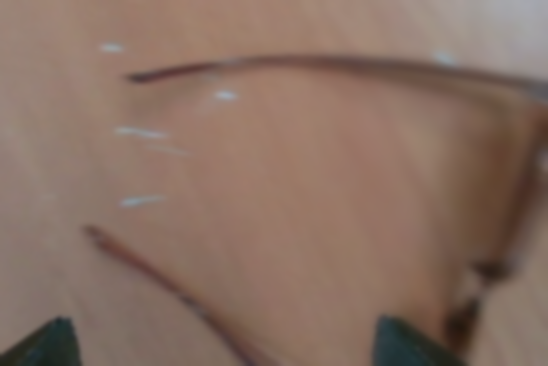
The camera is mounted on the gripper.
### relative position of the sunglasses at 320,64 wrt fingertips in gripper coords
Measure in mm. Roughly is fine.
right: 36mm, up: 35mm, forward: 111mm

